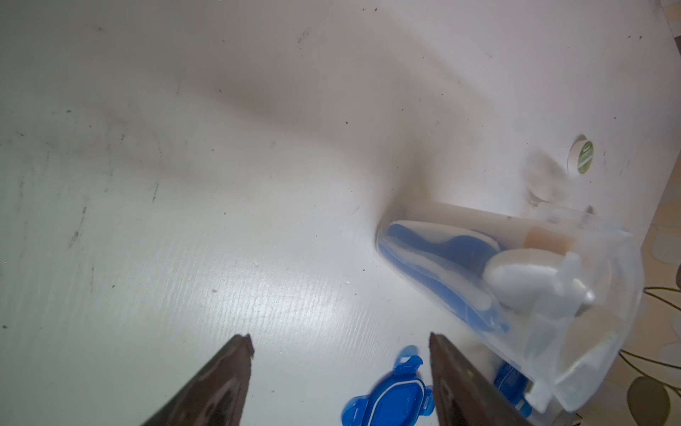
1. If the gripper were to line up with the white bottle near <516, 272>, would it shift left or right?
right
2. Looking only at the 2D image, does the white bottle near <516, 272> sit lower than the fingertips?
no
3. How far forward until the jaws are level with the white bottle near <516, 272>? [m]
0.032 metres
